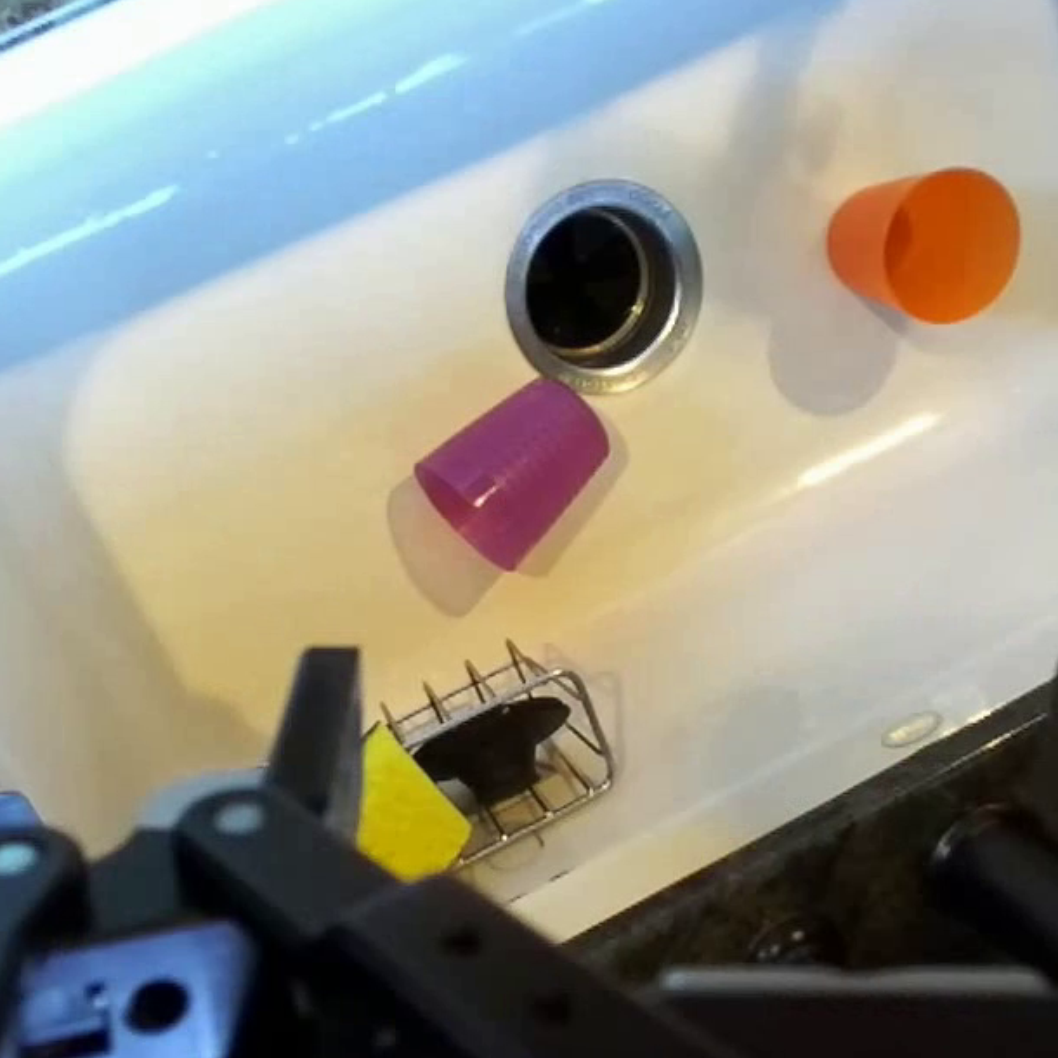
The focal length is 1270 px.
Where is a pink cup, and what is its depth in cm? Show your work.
Position in the image: (509, 470)
Opposite edges: (453, 528), (582, 399)
Size in the image = √((582 − 453)² + (528 − 399)²) = 182 px
Physical size ≈ 9.2 cm
Depth = focal length × physical size / size in the image = 1270 × 9.2 / 182 = 64.2 cm
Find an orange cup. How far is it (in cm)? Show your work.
Position in the image: (925, 233)
Opposite edges: (835, 271), (1018, 230)
Size in the image = √((1018 − 835)² + (271 − 230)²) = 188 px
Physical size ≈ 9.4 cm
Depth = focal length × physical size / size in the image = 1270 × 9.4 / 188 = 63.5 cm
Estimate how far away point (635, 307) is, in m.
0.696
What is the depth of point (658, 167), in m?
0.665
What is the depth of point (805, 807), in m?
0.558
